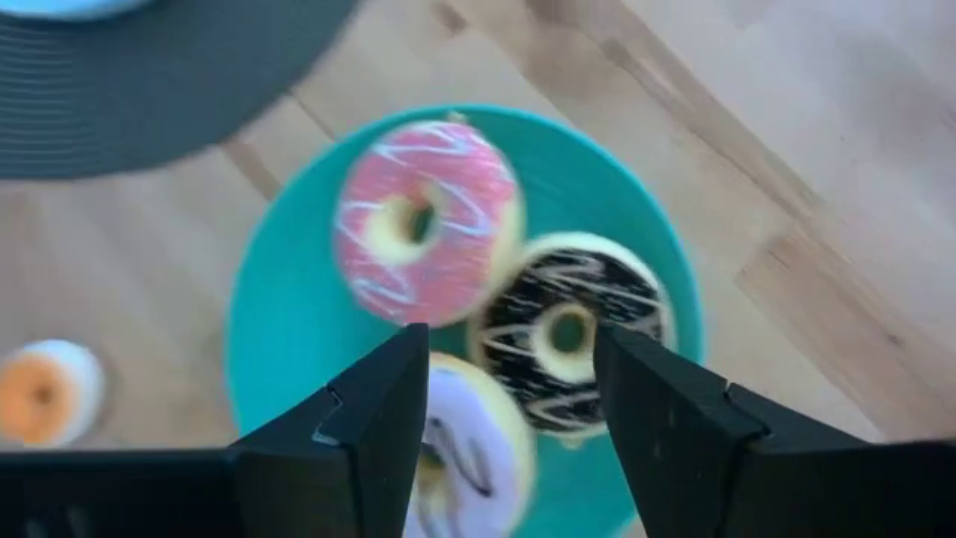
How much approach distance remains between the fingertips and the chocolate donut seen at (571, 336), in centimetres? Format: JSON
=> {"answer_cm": 8}
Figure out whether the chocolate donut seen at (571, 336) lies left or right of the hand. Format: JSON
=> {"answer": "right"}
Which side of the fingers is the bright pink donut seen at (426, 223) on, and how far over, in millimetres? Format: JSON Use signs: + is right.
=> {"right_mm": -30}
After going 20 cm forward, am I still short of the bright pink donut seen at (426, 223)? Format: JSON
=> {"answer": false}
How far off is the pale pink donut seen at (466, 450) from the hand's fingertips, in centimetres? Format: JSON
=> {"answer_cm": 8}
